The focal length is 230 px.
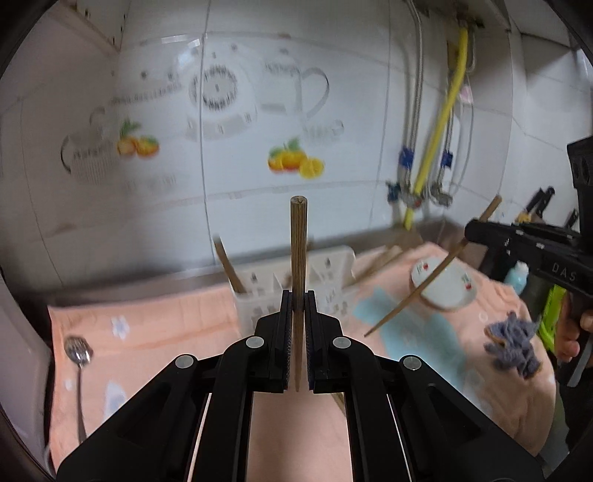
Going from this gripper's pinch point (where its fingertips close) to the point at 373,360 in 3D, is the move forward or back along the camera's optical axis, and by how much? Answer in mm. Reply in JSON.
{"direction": "back", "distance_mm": 62}

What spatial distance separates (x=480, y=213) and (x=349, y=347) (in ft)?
2.14

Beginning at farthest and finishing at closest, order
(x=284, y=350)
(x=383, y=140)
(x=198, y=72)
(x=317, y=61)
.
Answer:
(x=383, y=140)
(x=317, y=61)
(x=198, y=72)
(x=284, y=350)

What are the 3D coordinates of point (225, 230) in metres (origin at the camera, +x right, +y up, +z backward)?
(-0.117, 0.015, -0.355)

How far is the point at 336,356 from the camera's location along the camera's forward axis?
0.08m

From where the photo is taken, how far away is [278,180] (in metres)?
0.35

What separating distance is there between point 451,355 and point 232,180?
0.49 metres

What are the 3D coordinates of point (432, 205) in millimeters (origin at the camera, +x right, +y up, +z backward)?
(379, 99, -565)

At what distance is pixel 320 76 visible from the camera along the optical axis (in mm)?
289

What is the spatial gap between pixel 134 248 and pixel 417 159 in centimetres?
59.3

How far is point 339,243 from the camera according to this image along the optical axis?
17.60 inches

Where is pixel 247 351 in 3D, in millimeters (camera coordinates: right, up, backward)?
(-18, -40, -73)

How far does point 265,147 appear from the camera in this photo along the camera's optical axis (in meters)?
0.32

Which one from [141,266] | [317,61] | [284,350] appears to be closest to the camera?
[284,350]

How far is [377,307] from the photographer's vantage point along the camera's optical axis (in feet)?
1.45

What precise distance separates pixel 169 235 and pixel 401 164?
460mm

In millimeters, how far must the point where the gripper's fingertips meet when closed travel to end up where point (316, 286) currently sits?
165

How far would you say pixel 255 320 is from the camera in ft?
0.96

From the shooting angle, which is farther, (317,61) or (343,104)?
(343,104)

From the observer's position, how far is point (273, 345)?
3.20 inches

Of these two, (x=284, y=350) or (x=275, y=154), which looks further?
(x=275, y=154)

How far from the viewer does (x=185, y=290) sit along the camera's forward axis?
338 mm

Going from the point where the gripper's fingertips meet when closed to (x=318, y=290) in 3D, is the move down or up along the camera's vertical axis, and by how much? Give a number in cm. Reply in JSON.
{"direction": "down", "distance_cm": 3.2}

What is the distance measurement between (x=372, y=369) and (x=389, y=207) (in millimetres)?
480

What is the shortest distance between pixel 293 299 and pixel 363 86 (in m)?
0.38

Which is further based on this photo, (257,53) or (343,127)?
(343,127)

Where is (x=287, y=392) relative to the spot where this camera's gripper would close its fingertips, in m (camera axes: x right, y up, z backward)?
(-0.016, -0.189, -0.151)
